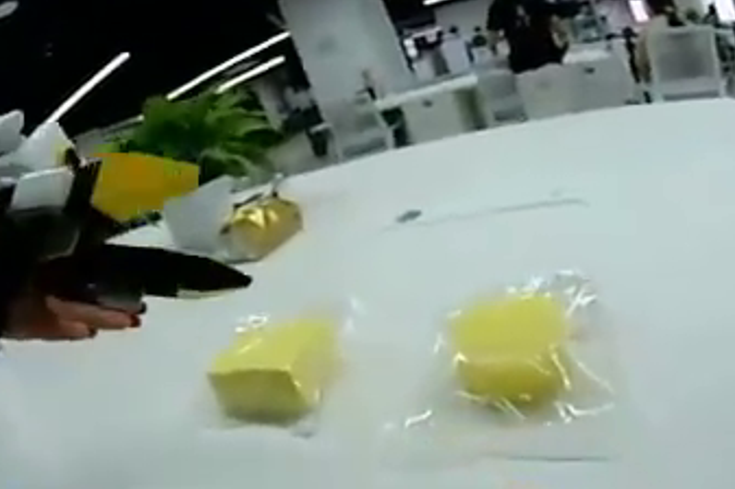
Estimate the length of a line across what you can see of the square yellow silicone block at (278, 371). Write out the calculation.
Actual size ~ 9.7 cm
Edge pixels: (210, 371), (334, 371)
Apparent size = 334 - 210 = 124 px
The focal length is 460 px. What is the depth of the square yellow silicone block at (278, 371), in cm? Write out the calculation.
Depth = focal length * actual size / apparent size = 460 * 9.7 / 124 = 36.0 cm
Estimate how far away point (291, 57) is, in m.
4.909
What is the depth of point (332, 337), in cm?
36.2
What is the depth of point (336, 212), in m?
0.814
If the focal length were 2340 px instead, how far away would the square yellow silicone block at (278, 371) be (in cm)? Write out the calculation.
Depth = focal length * actual size / apparent size = 2340 * 9.7 / 124 = 183.0 cm
